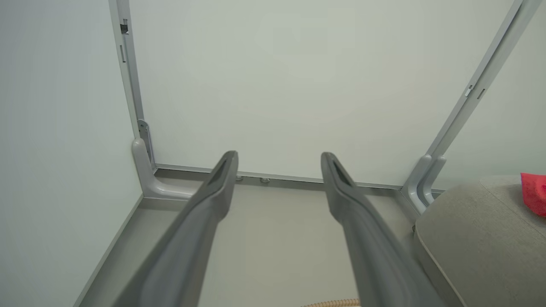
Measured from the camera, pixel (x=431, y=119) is 64 cm away.
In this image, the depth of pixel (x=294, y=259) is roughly 56 cm.
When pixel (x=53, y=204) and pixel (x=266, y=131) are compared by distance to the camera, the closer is pixel (x=53, y=204).
